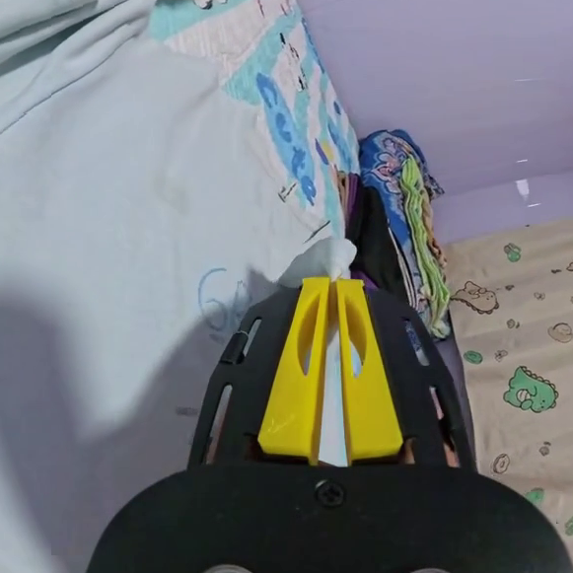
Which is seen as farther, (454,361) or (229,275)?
(454,361)

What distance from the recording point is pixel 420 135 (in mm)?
1362

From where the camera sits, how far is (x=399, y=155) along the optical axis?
50.49 inches

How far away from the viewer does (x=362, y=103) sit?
1.238 meters

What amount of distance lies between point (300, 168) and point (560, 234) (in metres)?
1.730

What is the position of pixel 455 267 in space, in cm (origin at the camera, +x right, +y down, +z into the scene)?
(98.0, -10.9, 141.7)

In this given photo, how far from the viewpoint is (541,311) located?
1.025m

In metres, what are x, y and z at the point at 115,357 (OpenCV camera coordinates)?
(-0.094, 0.038, 0.135)

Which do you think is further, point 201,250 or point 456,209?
point 456,209

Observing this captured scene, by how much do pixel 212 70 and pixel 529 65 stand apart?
1737 millimetres

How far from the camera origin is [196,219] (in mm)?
219

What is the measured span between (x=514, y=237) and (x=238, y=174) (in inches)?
68.15

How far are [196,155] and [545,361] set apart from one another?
1.563 meters

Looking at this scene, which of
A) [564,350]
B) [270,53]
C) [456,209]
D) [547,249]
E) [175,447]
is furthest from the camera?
[456,209]

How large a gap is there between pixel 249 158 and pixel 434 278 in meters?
0.939

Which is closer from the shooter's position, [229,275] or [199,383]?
[199,383]

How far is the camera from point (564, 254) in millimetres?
1053

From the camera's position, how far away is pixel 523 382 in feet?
3.124

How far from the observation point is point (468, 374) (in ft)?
3.581

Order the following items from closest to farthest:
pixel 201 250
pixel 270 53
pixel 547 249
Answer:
pixel 201 250
pixel 270 53
pixel 547 249

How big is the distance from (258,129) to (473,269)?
1511 mm

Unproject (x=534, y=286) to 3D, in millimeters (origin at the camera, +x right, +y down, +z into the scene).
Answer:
(1324, 8, 1103)

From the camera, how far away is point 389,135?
4.300ft
